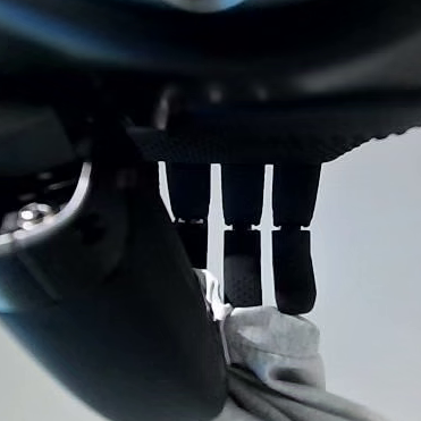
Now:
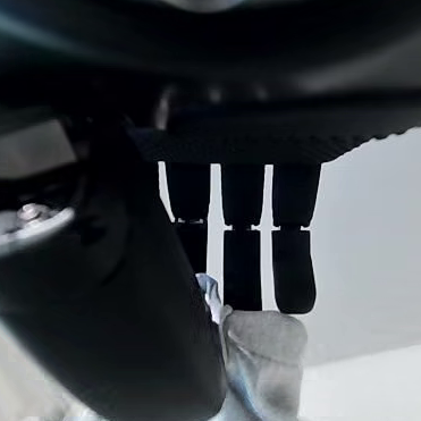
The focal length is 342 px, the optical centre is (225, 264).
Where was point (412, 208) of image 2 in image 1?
out of view
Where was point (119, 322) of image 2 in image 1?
on the gripper
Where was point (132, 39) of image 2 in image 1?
on the gripper
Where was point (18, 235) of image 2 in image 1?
moved
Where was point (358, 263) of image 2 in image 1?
[399, 380]
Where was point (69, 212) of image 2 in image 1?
moved
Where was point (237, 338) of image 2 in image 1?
moved
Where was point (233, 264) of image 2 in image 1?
moved
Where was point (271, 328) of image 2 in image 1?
moved
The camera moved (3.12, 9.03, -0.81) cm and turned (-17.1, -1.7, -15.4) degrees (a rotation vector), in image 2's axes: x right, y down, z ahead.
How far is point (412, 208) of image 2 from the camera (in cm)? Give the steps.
In image 1: out of view, so can't triangulate
Depth ≈ 53.3 cm
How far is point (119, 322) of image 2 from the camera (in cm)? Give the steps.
In image 1: it moves with the camera, so can't triangulate
Depth ≈ 6.9 cm
